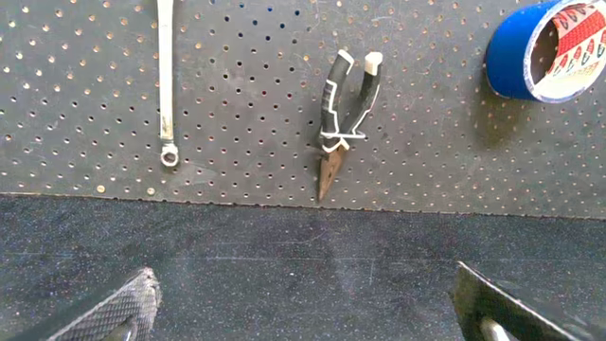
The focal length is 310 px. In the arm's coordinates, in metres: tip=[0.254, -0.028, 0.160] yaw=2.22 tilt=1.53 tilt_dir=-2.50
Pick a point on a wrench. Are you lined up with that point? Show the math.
Wrench: pixel (167, 80)
Spot straight below the gripper: below the picture
Offset right in the picture: about -0.140 m
Offset up in the picture: about 0.226 m
Picture right, in the arm's axes = (cos(yaw), sin(yaw)) = (cos(2.22), sin(2.22)) = (-0.605, 0.797)
Picture up, in the arm's axes = (-sin(yaw), cos(yaw)) = (-0.797, -0.605)
Move = offset right * picture right + offset up * picture up = -0.140 * (-0.605, 0.797) + 0.226 * (-0.797, -0.605) = (-0.095, -0.248) m
Target = tip + move = (0.254, -0.028) + (-0.095, -0.248) = (0.159, -0.276) m
Length of the move = sqrt((-0.095)^2 + (-0.248)^2) = 0.266 m
Lined up (within 0.02 m)? 0.266 >= 0.02, so no
